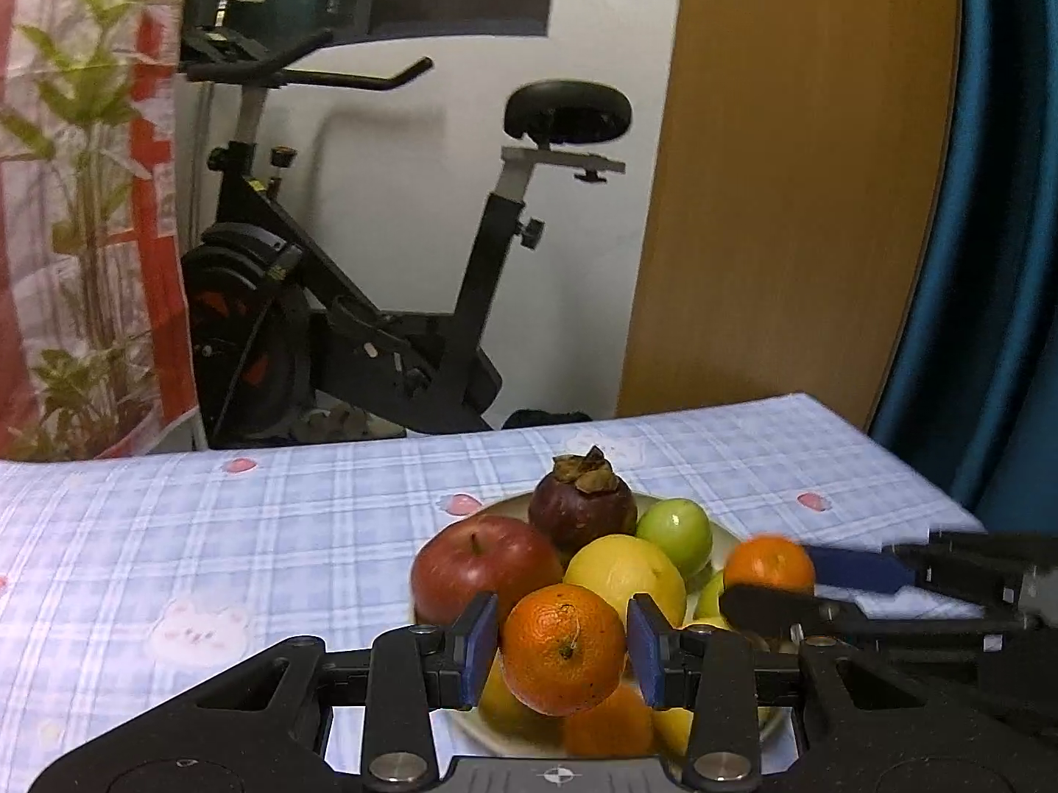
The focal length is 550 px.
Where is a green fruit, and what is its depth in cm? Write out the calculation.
Pixel: (674, 523)
Opposite edges: (651, 507), (709, 557)
Span in pixels = sqrt((709 - 651)**2 + (557 - 507)**2) = 77 px
Actual span ~ 4.2 cm
Distance = focal length * actual span / span in pixels = 550 * 4.2 / 77 = 30.0 cm
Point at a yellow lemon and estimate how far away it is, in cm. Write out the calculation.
Pixel: (626, 572)
Opposite edges: (585, 546), (684, 614)
Span in pixels = sqrt((684 - 585)**2 + (614 - 546)**2) = 120 px
Actual span ~ 5.5 cm
Distance = focal length * actual span / span in pixels = 550 * 5.5 / 120 = 25.2 cm
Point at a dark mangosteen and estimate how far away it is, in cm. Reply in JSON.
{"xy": [580, 502], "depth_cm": 28.2}
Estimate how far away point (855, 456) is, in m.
0.478
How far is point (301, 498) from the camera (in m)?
0.346
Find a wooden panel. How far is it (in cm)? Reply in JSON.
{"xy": [789, 196], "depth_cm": 48.1}
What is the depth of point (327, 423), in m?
1.254
